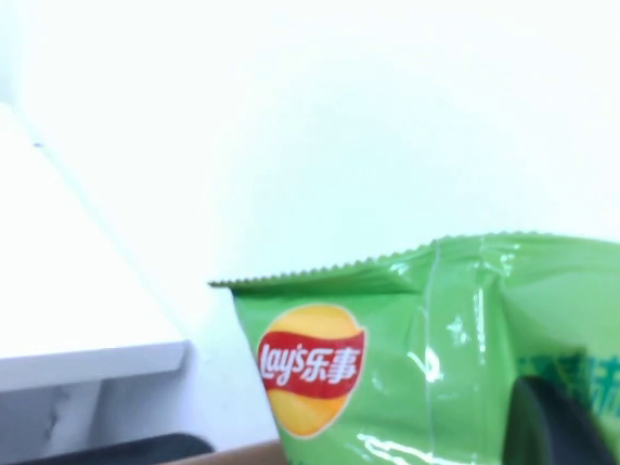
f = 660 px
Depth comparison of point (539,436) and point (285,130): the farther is point (285,130).
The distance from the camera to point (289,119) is 51.5 cm.
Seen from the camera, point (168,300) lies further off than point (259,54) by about 12.1 cm.
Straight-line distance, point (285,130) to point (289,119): 0.9 cm.
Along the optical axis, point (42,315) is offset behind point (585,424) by 51.7 cm.
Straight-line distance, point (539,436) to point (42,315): 59.3 cm.
